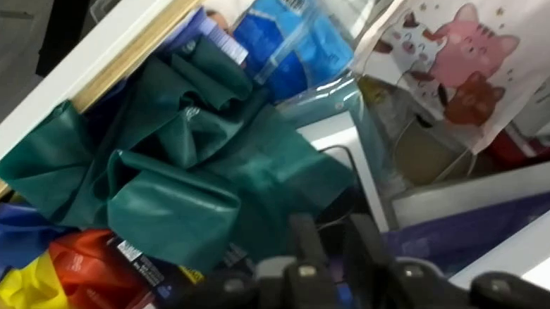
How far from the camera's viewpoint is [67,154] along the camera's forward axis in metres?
0.451

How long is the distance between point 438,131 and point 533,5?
13.2 cm

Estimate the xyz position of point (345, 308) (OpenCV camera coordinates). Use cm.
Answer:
(1.4, 3.1, 10.4)

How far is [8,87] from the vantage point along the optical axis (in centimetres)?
138.3

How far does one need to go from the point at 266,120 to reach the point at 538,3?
0.236 m

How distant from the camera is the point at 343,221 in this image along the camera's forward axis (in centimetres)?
48.5

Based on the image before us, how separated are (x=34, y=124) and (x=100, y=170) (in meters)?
0.072

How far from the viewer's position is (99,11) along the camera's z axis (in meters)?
0.459

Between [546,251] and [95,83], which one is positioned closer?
[546,251]

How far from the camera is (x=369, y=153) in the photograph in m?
0.456

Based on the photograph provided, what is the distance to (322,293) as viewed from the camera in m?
0.116

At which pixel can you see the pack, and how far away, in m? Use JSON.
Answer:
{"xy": [512, 24], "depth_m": 0.454}

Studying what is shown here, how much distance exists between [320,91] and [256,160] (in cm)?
8.6

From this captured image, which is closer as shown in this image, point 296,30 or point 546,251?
point 546,251

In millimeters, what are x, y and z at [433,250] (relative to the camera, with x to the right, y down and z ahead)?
(150, 93, 501)

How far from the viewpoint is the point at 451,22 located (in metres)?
0.460

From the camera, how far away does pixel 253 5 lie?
468mm

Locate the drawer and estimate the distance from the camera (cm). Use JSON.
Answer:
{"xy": [39, 104], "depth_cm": 41.1}

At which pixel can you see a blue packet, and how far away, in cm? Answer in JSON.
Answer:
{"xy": [296, 36], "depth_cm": 46.3}
